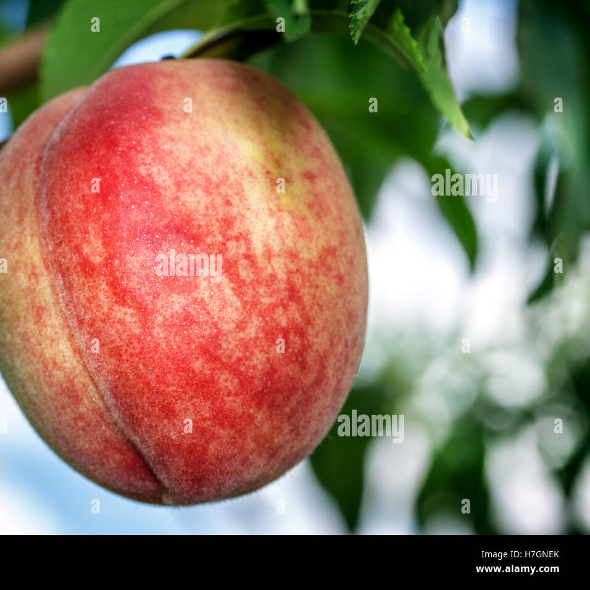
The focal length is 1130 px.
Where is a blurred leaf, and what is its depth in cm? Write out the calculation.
Pixel: (440, 75)
Edges: (426, 26), (466, 136)
Apparent size = sqrt((466 - 426)^2 + (136 - 26)^2) = 117 px
Physical size: about 2.1 cm
Distance = focal length * physical size / apparent size = 1130 * 2.1 / 117 = 20.3 cm
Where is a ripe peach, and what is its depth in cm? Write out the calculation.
Pixel: (173, 278)
Edges: (148, 66), (199, 499)
Apparent size = sqrt((199 - 148)^2 + (499 - 66)^2) = 436 px
Physical size: about 7.6 cm
Distance = focal length * physical size / apparent size = 1130 * 7.6 / 436 = 19.7 cm
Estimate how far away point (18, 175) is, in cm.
20.7
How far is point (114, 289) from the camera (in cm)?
18.9
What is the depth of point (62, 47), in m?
0.254
